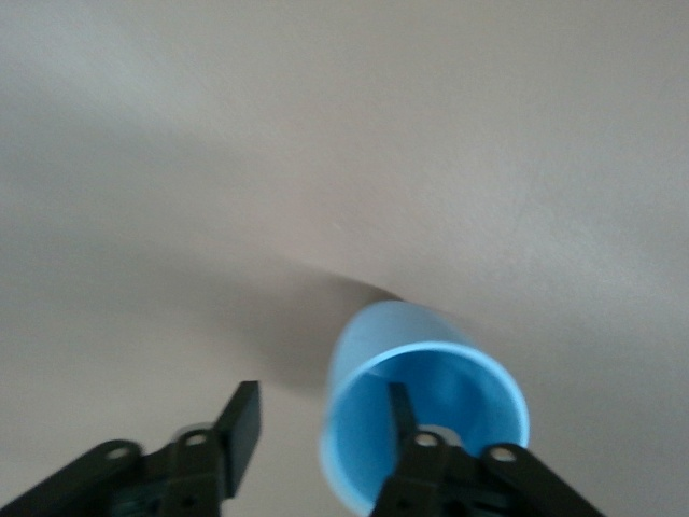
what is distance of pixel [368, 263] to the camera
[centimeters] Estimated at 23.8 cm.
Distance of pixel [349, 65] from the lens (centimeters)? Its depth is about 22.0 cm.
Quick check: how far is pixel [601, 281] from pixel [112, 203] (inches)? Roughly 11.1 in in a straight line.
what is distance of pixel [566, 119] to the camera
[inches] The camera is 9.0 in from pixel [566, 119].
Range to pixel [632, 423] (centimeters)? Maybe 26.0 cm.
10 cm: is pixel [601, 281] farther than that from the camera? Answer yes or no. Yes
